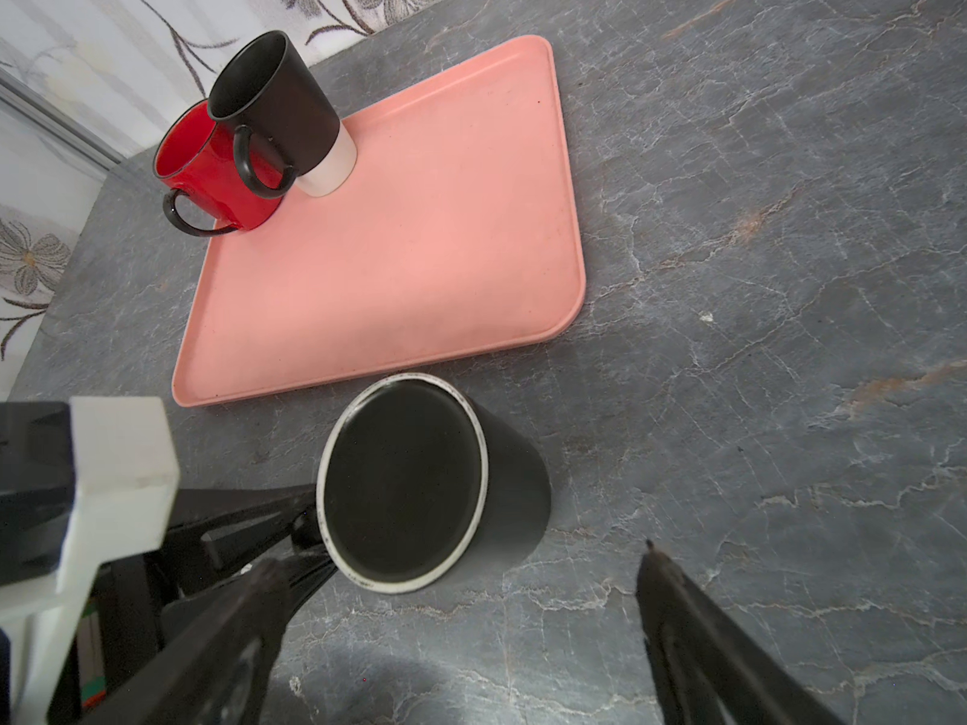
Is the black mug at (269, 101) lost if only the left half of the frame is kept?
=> No
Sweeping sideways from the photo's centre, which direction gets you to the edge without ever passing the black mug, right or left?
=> Right
